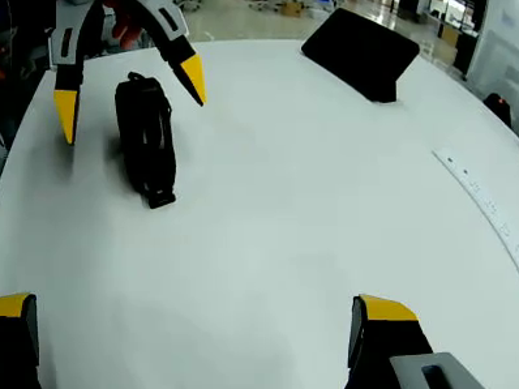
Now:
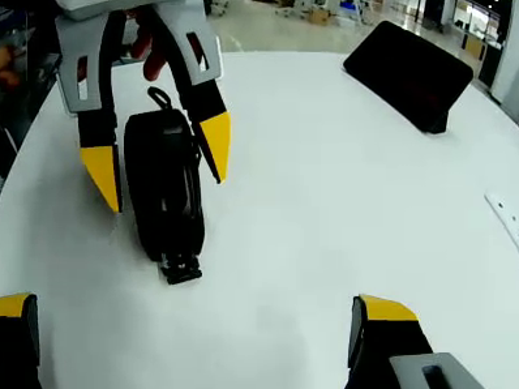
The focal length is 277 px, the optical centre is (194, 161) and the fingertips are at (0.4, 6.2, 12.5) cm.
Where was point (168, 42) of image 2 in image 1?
[145, 15]
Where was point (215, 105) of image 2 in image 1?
[188, 51]
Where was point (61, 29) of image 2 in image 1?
[59, 9]
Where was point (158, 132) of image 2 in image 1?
[138, 91]
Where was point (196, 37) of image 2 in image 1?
[166, 11]
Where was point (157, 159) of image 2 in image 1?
[139, 106]
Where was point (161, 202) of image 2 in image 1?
[142, 136]
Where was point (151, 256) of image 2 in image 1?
[136, 187]
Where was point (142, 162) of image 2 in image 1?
[128, 110]
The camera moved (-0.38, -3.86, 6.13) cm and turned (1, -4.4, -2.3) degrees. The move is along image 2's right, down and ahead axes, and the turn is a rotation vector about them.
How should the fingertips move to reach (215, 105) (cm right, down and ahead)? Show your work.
Same point in image 1: (188, 51)
Lens distortion: too large to triangulate
Depth by eye ≈ 17.4 cm
Right of the camera = (x - centre x) * depth / focal length = (215 - 194) * 17.4 / 277 = 1.3 cm
Down from the camera = (y - centre y) * depth / focal length = (105 - 161) * 17.4 / 277 = -3.5 cm
Offset = (right, down, depth) - fingertips = (1.3, -3.5, 17.4) - (0.4, 6.2, 12.5) = (0.9, -9.7, 4.9) cm
Is that point where the fingertips would close? no
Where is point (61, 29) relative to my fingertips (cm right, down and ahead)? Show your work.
Same point in image 1: (59, 9)
Lens distortion: too large to triangulate
Depth by eye ≈ 14.5 cm
Right of the camera ≈ -8.3 cm
Down from the camera ≈ -8.3 cm
Offset = (right, down, depth) - fingertips = (-8.3, -8.3, 14.5) - (0.4, 6.2, 12.5) = (-8.7, -14.5, 2.0) cm
Is that point where the fingertips would close? no
